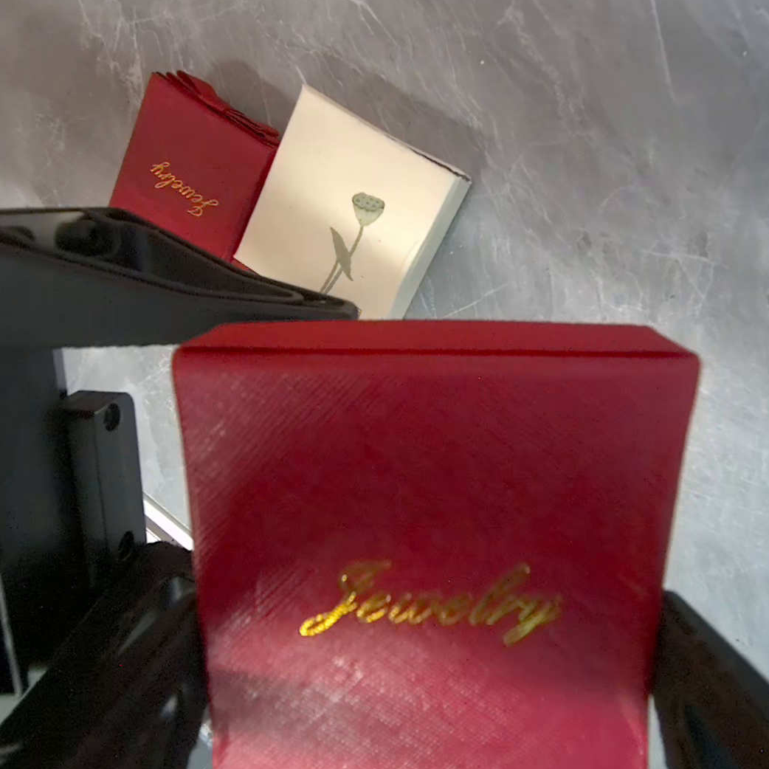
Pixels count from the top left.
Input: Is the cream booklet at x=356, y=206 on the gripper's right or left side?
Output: left
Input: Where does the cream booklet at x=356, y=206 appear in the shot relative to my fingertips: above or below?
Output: above
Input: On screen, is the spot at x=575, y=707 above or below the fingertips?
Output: below
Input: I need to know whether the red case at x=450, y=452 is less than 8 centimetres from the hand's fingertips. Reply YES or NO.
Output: YES
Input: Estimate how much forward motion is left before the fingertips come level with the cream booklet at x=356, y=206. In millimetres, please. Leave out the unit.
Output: 172
